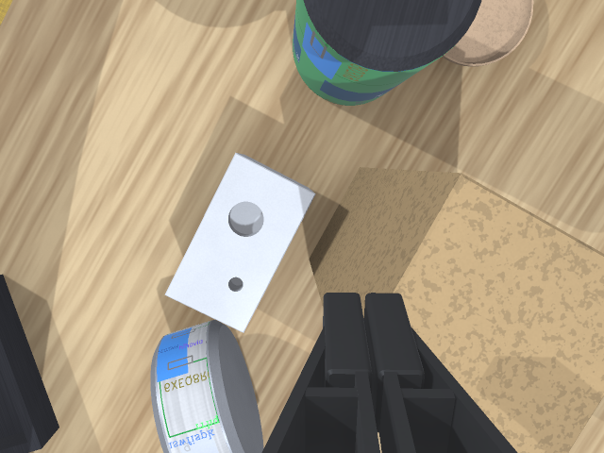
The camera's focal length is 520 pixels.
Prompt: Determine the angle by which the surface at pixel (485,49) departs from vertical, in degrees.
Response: 90 degrees

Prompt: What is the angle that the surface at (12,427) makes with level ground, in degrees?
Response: 0 degrees

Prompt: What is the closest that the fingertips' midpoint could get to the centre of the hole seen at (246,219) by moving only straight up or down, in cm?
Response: 3.3 cm

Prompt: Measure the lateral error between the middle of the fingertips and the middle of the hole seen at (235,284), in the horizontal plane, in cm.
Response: 4.7 cm

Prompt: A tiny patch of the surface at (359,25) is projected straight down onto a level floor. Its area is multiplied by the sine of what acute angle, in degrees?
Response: 90 degrees

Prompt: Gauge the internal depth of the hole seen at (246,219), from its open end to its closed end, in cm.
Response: 0.9 cm

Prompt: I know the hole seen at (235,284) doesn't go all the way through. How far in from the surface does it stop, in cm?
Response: 1.3 cm

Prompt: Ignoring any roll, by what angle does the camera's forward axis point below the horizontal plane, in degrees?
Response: 83 degrees

